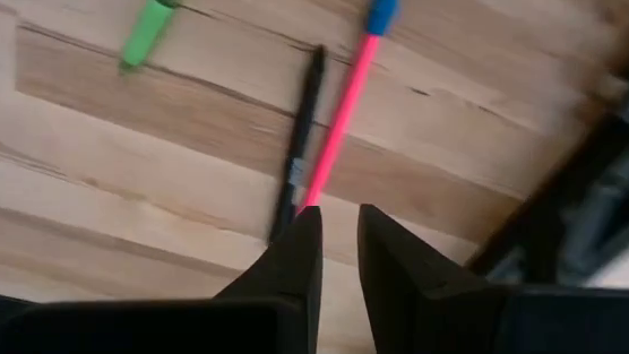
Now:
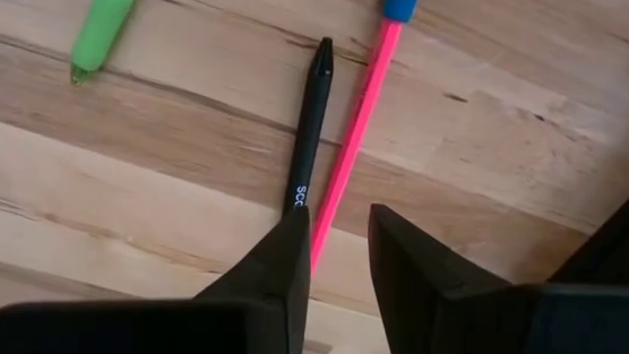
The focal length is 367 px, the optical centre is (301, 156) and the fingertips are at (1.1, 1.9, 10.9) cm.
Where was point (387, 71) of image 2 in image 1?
[367, 72]
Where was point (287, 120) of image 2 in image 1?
[288, 107]
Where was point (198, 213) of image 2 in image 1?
[213, 180]
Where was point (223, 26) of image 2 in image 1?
[240, 33]
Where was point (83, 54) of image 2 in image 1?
[130, 52]
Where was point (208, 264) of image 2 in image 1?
[221, 222]
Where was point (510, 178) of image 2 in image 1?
[461, 155]
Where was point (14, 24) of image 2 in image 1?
[73, 27]
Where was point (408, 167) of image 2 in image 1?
[383, 146]
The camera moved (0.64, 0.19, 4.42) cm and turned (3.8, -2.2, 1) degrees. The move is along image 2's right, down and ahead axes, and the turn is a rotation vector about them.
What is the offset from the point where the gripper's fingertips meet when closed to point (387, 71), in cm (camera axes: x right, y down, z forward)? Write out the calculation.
In image 1: (367, 72)
Lens distortion: small
Corrected for the turn = (367, 72) rotated by (-3.8, 2.2, -1) degrees = (379, 95)
Shift in y = 95 − 71 = 24 px
Pixels from centre = 95 − 156 = -61 px
Depth = (focal length × move down − pixels from centre × move ahead) / shift = (367 × 0.19 − (-61) × 4.42) / 24 = (69.73 − (-269.62)) / 24 = 339.35 / 24 = 14.1 cm
Right of the camera = (x − centre x) × depth / focal length = (387 − 301) × 14.1 / 367 = 3.3 cm
Down from the camera = (y − centre y) × depth / focal length = (71 − 156) × 14.1 / 367 = -3.3 cm
Offset = (right, down, depth) − fingertips = (3.3, -3.3, 14.1) − (1.1, 1.9, 10.9) = (2.2, -5.2, 3.2) cm
Between the fingers? no
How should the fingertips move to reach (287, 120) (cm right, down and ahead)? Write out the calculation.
In image 1: (288, 107)
Lens distortion: small
Corrected for the turn = (288, 107) rotated by (-3.8, 2.2, -1) degrees = (302, 132)
Shift in x = 302 − 287 = 15 px
Pixels from centre = 302 − 301 = 1 px
Depth = (focal length × move right − pixels from centre × move ahead) / shift = (367 × 0.64 − 1 × 4.42) / 15 = (234.88 − 4.42) / 15 = 230.46 / 15 = 15.4 cm
Right of the camera = (x − centre x) × depth / focal length = (287 − 301) × 15.4 / 367 = -0.6 cm
Down from the camera = (y − centre y) × depth / focal length = (120 − 156) × 15.4 / 367 = -1.5 cm
Offset = (right, down, depth) − fingertips = (-0.6, -1.5, 15.4) − (1.1, 1.9, 10.9) = (-1.7, -3.4, 4.5) cm
Between the fingers? no
